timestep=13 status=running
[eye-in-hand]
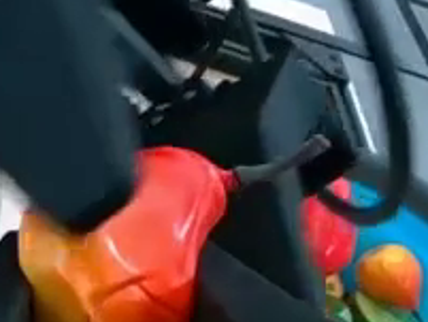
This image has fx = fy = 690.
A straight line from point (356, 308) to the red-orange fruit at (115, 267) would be 31.1 cm long.
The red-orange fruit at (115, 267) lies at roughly 8.5 cm from the camera.
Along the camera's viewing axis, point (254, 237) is 13.3 cm out.
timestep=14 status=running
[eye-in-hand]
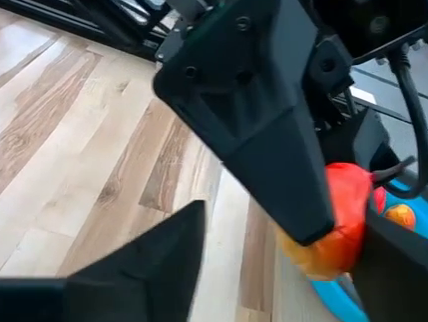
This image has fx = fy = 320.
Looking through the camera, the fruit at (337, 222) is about 8.7 cm away.
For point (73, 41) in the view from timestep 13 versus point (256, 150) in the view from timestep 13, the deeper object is point (256, 150) in the view from timestep 13.
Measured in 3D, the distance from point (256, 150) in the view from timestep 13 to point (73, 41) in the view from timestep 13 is 6.9 cm.
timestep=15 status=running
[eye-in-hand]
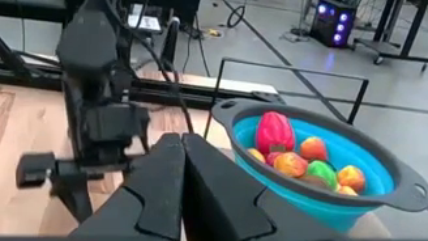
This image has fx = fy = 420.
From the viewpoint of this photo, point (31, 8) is 106.5 cm away.
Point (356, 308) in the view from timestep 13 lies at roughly 37.9 cm from the camera.
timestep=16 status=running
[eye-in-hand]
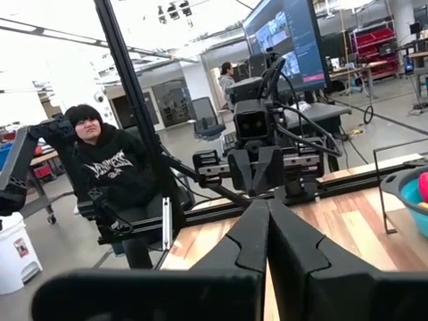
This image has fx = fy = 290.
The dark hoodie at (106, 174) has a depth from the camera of 145.7 cm.
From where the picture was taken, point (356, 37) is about 472.1 cm away.
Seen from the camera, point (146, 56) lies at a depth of 494.1 cm.
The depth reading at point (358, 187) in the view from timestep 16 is 77.5 cm.
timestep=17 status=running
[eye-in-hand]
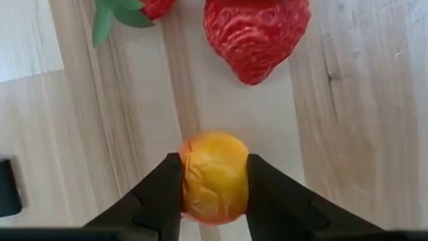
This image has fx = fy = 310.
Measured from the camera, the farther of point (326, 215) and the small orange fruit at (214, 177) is the small orange fruit at (214, 177).
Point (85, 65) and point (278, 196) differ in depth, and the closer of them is point (278, 196).
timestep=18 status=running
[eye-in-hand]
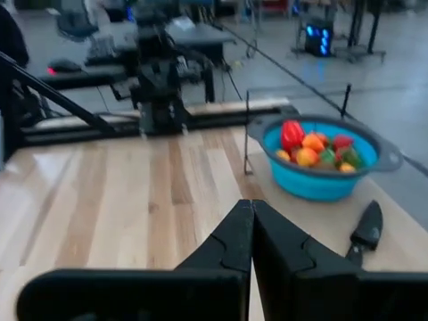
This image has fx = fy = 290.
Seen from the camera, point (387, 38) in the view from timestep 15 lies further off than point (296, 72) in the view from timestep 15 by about 131.3 cm.
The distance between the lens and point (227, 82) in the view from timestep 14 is 11.8 cm.
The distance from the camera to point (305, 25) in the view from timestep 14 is 11.0 cm.
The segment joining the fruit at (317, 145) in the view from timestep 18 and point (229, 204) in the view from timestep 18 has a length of 18.7 cm.
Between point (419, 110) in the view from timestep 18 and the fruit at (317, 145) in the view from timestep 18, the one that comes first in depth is the fruit at (317, 145) in the view from timestep 18.
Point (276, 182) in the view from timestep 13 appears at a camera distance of 13.8 cm.
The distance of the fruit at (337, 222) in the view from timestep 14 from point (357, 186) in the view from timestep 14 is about 1.6 cm.
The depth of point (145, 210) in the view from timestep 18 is 52.7 cm.
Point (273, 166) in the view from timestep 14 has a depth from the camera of 9.1 cm.
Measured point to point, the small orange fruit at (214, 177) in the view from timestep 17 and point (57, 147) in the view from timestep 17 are 7.5 cm apart.
